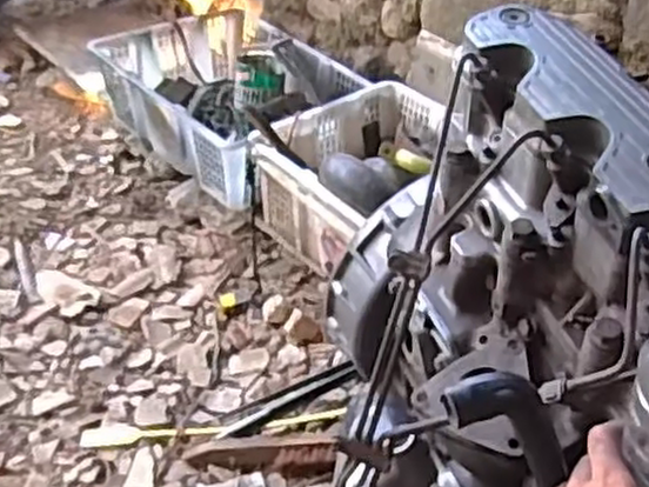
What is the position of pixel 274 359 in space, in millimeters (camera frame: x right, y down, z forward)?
(-64, 174, 1356)

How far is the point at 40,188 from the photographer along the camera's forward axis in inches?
67.73

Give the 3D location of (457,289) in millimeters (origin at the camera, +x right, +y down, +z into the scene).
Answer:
(121, 40, 731)

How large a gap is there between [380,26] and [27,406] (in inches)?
36.26

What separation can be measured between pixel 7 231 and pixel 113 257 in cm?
19.9

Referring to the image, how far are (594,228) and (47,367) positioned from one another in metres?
0.983

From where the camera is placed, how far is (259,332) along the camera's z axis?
1401 mm

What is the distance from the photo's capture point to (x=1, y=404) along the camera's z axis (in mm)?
1296

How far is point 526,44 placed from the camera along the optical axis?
67.5 centimetres

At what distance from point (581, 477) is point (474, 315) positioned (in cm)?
31.6

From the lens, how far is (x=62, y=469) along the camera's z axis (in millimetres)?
1200

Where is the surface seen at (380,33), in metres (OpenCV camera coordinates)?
(0.120, -0.430, 1.681)

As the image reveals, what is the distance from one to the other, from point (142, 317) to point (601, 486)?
1114mm

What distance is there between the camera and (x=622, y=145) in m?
0.573

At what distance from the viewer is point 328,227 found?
134.6 centimetres

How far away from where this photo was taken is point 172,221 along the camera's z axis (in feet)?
5.388

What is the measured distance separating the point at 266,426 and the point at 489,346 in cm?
59.0

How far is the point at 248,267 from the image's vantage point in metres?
1.524
